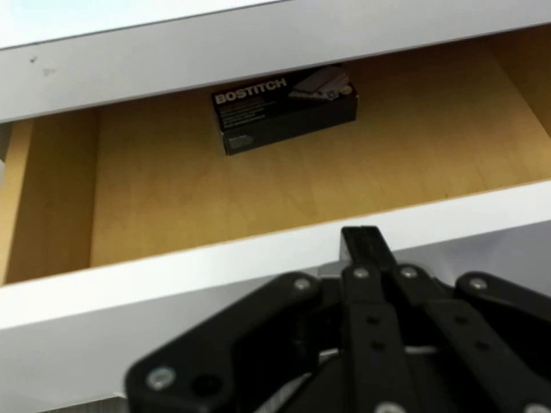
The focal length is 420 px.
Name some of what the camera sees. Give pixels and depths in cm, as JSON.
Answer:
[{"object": "black Bostitch box", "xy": [284, 109], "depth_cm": 32.7}]

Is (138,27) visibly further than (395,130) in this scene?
No

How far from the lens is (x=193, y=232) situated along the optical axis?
0.306 meters

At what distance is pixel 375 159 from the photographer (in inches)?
12.70

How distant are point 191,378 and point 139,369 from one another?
11mm

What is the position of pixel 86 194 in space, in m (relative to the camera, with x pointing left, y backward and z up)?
(0.143, -0.323, 0.009)

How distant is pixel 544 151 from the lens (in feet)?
1.030

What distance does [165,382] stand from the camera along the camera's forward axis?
85mm

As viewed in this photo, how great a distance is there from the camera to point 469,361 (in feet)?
0.272

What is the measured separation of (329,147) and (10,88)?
0.212 meters

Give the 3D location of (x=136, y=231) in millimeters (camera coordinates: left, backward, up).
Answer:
(102, -312, -18)

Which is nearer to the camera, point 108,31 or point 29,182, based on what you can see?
point 108,31

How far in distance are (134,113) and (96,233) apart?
120 millimetres

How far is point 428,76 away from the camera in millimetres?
361

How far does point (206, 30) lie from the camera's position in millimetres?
208

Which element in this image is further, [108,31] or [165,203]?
[165,203]

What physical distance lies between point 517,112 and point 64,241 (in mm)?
350

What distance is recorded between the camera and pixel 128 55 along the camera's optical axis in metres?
0.213
